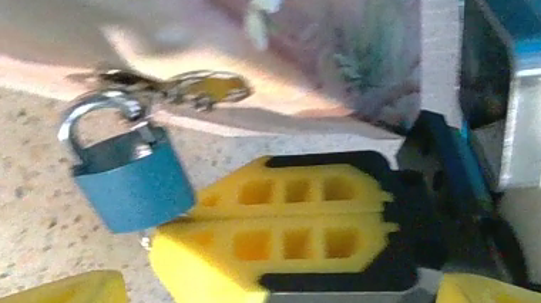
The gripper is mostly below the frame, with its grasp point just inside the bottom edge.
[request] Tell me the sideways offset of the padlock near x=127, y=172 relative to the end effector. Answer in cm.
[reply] 3.7 cm to the left
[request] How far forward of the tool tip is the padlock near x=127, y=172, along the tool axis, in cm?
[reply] about 4.1 cm
